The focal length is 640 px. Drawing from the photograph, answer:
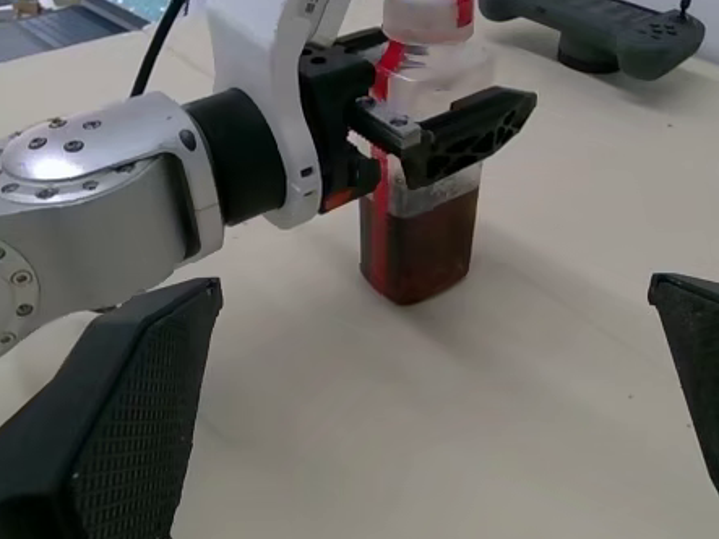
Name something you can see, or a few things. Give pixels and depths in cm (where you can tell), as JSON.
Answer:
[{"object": "bottle", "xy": [422, 195]}, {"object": "drink", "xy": [417, 239], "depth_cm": 31.9}]

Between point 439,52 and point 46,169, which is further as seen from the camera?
point 439,52

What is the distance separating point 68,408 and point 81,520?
11 mm

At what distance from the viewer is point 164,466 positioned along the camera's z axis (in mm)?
78

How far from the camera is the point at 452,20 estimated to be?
25.9cm

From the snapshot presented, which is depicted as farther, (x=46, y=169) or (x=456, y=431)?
(x=456, y=431)

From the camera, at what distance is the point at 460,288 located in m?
0.358

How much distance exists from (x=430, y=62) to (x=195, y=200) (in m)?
0.118

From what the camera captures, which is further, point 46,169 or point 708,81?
point 708,81

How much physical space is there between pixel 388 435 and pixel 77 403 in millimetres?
231

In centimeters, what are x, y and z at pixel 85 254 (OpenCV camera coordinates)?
(-8.4, -0.5, 19.9)

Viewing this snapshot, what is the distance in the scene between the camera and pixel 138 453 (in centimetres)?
7.1

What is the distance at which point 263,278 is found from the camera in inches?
14.30

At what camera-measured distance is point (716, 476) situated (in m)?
0.085

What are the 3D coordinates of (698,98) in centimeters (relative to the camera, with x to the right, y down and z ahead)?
(29.9, -15.1, 54.9)

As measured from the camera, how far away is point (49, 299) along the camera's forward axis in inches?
7.86

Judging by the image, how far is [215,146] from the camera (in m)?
0.223
